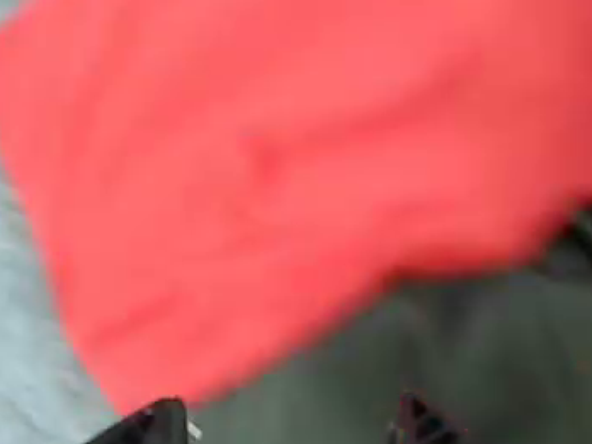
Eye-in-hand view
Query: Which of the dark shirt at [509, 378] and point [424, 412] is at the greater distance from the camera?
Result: dark shirt at [509, 378]
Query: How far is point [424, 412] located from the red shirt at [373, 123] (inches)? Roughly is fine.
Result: 3
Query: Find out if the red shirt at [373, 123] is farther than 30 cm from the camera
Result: no
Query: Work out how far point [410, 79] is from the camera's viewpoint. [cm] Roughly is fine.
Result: 19
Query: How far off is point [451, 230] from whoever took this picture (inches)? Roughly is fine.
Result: 7
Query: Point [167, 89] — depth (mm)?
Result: 205
